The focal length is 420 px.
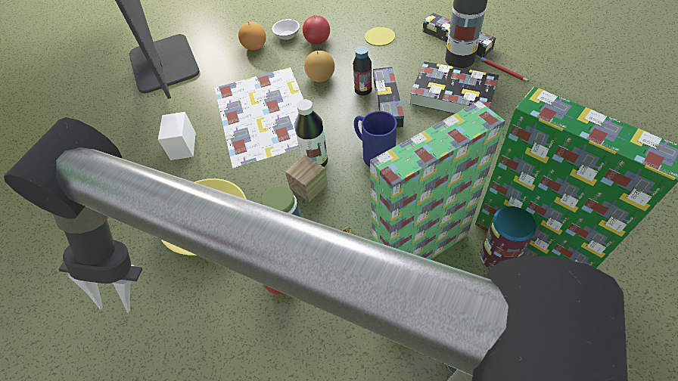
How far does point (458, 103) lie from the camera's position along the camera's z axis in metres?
0.971

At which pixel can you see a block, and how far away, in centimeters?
(306, 178), 84.3 centimeters

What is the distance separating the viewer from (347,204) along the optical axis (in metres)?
0.868

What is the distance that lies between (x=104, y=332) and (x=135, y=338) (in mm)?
60

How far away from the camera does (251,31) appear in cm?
115.1

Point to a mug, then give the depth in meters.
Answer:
(377, 127), 0.908 meters

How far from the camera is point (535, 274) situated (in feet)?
0.728

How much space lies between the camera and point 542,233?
0.702m

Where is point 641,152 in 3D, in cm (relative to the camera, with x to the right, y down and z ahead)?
(36.7, -4.6, 51.1)

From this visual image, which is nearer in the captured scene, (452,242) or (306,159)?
(452,242)

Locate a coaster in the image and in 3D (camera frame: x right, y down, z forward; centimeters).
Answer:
[380, 36], at (11.7, -43.5, 119.1)

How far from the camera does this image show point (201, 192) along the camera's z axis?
0.332 m

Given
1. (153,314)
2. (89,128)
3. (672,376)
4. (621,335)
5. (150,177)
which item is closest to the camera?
(621,335)

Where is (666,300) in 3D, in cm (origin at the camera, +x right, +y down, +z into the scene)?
(54.6, 18.4, 70.3)

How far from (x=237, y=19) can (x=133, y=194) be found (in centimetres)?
111.1

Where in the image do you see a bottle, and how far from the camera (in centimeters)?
(310, 133), 83.5 centimeters

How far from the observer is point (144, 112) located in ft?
3.568

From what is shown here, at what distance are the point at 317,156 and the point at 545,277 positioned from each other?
27.68 inches

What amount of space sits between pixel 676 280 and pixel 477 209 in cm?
34.5

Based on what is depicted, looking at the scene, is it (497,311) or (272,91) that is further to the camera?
(272,91)

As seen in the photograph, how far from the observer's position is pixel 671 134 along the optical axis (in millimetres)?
908
